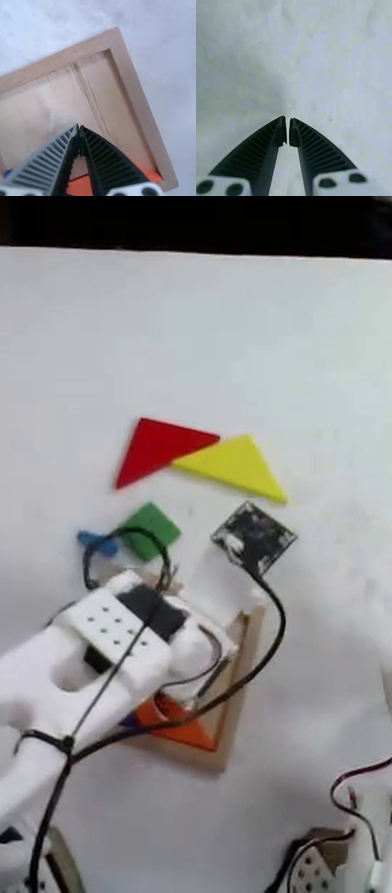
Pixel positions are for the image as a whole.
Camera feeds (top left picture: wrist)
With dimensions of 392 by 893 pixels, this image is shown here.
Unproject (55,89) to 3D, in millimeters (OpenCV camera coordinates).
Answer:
(-30, -6, 129)

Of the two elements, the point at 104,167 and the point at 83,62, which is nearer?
the point at 104,167

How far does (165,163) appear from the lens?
14.2cm

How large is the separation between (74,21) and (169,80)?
7.5cm

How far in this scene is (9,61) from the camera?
4.94 inches

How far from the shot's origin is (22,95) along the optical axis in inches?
5.07

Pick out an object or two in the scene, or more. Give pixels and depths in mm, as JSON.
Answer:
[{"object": "wooden tray", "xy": [61, 60], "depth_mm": 126}]

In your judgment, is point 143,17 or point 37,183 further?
point 143,17

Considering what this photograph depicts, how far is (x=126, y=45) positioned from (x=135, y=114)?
0.156ft

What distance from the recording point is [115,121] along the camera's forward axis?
0.442 ft

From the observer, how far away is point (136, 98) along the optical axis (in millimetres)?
132

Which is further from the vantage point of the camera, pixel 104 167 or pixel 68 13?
pixel 68 13

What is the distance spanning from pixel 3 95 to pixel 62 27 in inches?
2.44

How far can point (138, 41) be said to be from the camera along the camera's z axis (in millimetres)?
126

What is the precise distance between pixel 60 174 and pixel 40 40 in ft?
0.282

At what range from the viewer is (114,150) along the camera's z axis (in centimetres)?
10.1

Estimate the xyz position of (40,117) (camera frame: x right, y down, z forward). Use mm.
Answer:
(-41, 14, 132)

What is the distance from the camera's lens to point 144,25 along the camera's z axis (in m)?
0.124
